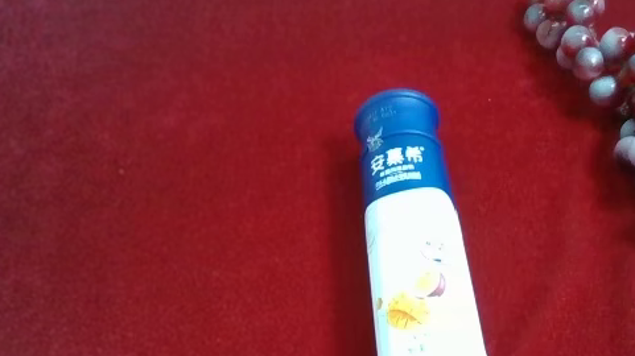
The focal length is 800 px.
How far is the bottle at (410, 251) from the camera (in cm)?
38.3
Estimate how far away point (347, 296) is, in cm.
42.1
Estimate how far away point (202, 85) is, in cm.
50.8
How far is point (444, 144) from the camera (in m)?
0.480
